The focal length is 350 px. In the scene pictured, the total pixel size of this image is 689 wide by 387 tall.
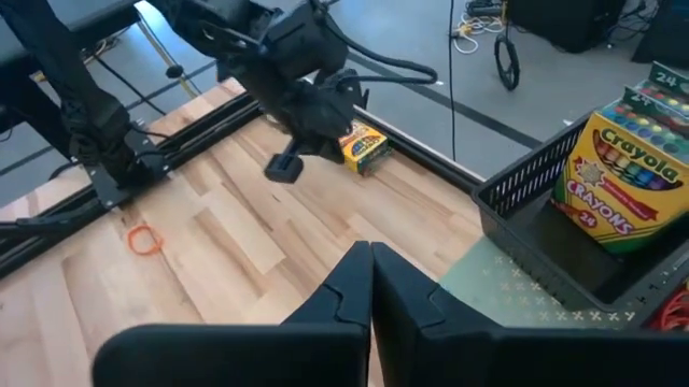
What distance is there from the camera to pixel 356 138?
0.586m

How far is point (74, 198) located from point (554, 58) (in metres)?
2.397

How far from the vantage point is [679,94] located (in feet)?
0.715

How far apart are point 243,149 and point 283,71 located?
0.306 metres

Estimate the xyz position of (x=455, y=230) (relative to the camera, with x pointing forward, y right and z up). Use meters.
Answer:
(0.479, 0.157, -0.048)

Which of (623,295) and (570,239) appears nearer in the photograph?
(623,295)

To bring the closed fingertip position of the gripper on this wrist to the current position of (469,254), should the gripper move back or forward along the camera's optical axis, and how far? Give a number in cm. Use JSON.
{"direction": "forward", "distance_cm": 18.1}

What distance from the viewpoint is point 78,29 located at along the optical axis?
842 millimetres

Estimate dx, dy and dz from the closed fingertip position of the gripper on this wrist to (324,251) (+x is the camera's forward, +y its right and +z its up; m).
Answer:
(0.383, -0.034, -0.059)

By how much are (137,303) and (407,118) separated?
1675 mm

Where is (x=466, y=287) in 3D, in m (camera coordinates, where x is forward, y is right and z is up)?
(0.274, 0.099, -0.072)

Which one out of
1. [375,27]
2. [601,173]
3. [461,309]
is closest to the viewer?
[461,309]

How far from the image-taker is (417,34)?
2470 millimetres

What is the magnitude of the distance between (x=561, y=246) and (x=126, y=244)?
0.594 metres

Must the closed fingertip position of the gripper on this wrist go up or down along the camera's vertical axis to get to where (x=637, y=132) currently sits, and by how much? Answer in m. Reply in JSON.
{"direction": "up", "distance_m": 0.058}

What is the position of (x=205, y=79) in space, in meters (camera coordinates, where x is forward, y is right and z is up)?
(2.401, -0.944, 0.810)

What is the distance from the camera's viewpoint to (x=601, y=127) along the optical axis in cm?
23.2

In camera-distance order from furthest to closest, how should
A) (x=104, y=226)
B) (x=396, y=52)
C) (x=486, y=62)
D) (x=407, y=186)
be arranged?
(x=396, y=52) → (x=486, y=62) → (x=104, y=226) → (x=407, y=186)

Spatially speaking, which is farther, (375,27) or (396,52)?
(375,27)

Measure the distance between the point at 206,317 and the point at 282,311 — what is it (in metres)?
0.104

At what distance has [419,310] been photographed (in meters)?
0.064

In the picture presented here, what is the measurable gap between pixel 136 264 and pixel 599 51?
255.0 cm

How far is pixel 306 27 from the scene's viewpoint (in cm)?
35.1

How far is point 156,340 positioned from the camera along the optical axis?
34 mm

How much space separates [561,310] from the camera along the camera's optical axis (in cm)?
25.2

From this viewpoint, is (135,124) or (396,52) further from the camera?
(396,52)

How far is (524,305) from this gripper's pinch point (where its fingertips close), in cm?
20.5
